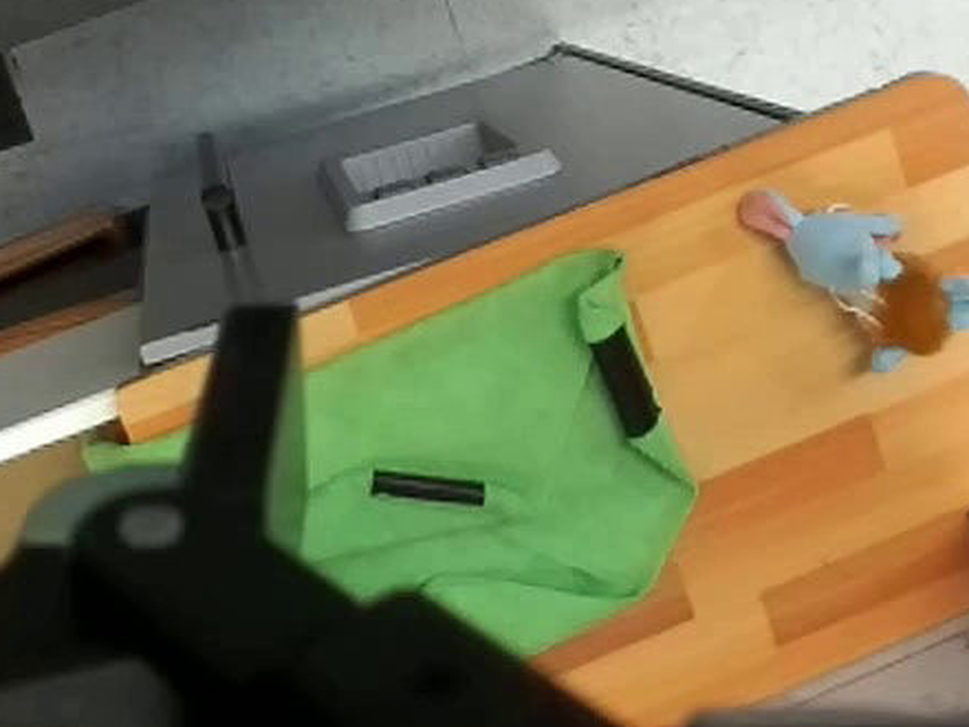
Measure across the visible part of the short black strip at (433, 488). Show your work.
True size: about 4.8 cm
Opposite edges: (373, 482), (485, 494)
Size in pixels = sqrt((485 - 373)^2 + (494 - 482)^2) = 113 px
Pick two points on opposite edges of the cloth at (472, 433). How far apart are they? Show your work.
True size: about 14.8 cm
Opposite edges: (423, 322), (563, 638)
Size in pixels = sqrt((563 - 423)^2 + (638 - 322)^2) = 346 px
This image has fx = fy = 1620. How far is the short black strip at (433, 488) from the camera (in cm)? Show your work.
Distance from the camera = focal length * true size / size in pixels = 1620 * 4.8 / 113 = 68.8 cm
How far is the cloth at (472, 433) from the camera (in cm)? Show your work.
Distance from the camera = focal length * true size / size in pixels = 1620 * 14.8 / 346 = 69.3 cm
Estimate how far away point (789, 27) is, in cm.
128.8
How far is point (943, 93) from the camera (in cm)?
71.8
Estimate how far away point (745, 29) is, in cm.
128.3
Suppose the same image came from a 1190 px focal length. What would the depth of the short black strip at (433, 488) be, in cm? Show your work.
Distance from the camera = focal length * true size / size in pixels = 1190 * 4.8 / 113 = 50.5 cm
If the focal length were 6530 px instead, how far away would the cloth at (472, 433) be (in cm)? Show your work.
Distance from the camera = focal length * true size / size in pixels = 6530 * 14.8 / 346 = 279.3 cm
